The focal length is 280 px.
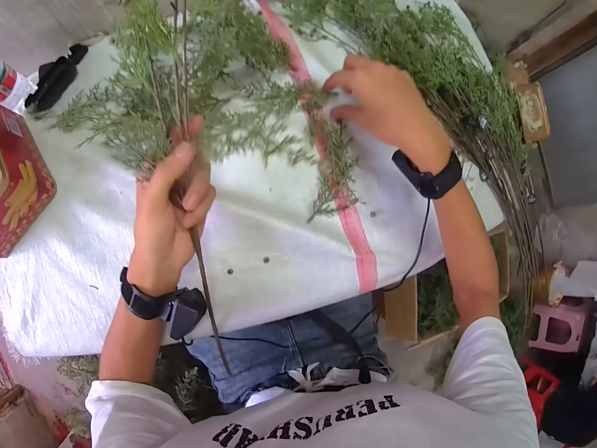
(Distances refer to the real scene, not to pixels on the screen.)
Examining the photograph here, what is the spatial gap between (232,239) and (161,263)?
0.113m

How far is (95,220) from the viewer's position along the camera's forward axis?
1.035ft

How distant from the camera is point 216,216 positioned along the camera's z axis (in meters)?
0.340

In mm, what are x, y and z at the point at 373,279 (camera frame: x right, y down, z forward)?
(109, 79, 392)

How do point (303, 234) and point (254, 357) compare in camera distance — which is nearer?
point (303, 234)

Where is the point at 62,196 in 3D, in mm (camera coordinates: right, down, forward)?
(-340, -34, 304)

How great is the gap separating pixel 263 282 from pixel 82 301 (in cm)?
26.7

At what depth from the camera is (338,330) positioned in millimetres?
552

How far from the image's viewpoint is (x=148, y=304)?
0.257 meters

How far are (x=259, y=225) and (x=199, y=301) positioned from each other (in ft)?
0.394

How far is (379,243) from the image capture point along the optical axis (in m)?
0.388

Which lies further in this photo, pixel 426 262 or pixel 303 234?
pixel 426 262

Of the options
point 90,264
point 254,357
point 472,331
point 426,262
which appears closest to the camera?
point 472,331

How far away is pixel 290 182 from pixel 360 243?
0.125 metres

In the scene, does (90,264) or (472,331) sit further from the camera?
(90,264)

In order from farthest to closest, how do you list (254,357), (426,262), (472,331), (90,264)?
(254,357) → (426,262) → (90,264) → (472,331)

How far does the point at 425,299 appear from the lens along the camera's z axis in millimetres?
876

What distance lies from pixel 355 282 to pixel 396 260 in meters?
0.070

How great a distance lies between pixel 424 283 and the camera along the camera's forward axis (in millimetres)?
884

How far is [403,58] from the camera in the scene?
0.358m

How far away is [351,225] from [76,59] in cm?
50.5

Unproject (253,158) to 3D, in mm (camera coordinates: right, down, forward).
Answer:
(-57, -85, 357)

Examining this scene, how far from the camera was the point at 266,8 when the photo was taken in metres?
0.343
